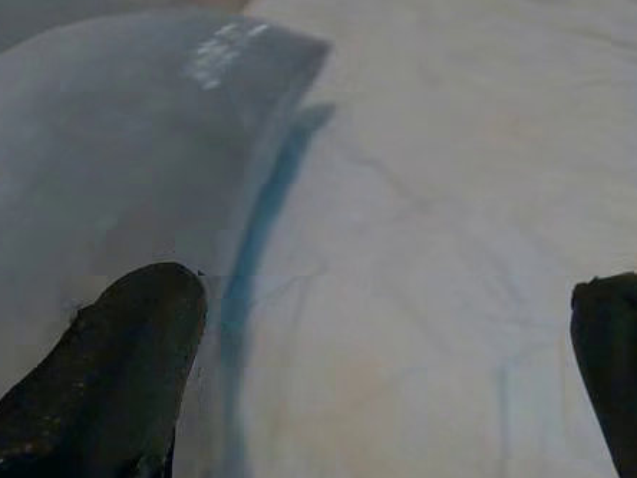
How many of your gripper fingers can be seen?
Two
camera to the spot at column 50, row 152 distance pls
(in m) Leave out the unit.
0.324
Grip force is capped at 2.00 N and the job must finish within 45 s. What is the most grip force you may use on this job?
I may use at most 2.00 N of grip force.
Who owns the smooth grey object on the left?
I can't tell from the photo.
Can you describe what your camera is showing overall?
A smooth grey object with a curved edge fills much of the left side, with a blue band running beside it. The rest is a pale, faintly creased surface, and my dark gripper fingers show at the lower left and right. The view is rather blurry.
How far back from the lens is the point at column 458, row 293, in m? Leave out the unit.
0.396
